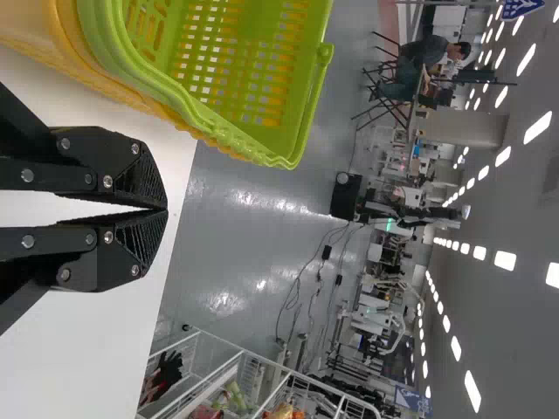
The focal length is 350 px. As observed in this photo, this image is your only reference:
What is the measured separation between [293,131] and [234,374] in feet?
5.58

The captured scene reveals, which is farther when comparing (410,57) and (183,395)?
(410,57)

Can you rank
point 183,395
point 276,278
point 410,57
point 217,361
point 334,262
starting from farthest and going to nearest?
1. point 334,262
2. point 410,57
3. point 276,278
4. point 217,361
5. point 183,395

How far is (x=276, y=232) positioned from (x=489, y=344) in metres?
4.77

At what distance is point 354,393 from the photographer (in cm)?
392.4

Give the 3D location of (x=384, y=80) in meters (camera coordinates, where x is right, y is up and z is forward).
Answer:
(1.412, 1.774, 4.779)

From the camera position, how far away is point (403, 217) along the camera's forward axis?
165.27 inches

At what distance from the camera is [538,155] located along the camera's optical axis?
544.3cm

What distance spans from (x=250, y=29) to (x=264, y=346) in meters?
3.31

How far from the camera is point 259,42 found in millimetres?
387

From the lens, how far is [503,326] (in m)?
5.22

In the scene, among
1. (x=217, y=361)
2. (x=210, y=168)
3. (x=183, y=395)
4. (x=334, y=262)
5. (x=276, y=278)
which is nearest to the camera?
(x=183, y=395)

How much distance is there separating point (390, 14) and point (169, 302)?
18.028 ft

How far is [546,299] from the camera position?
4104mm

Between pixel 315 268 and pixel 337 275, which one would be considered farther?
pixel 337 275

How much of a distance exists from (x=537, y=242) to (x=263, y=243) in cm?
420.8

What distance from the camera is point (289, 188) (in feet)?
9.78

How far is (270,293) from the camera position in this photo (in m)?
3.15

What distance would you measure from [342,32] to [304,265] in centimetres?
250.4

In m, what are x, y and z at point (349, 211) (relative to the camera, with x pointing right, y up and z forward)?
(0.835, -0.052, 4.341)

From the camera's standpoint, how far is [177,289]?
6.006 ft

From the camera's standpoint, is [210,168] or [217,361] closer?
[210,168]

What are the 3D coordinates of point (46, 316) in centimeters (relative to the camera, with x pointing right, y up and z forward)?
(-26.3, -12.2, 37.9)
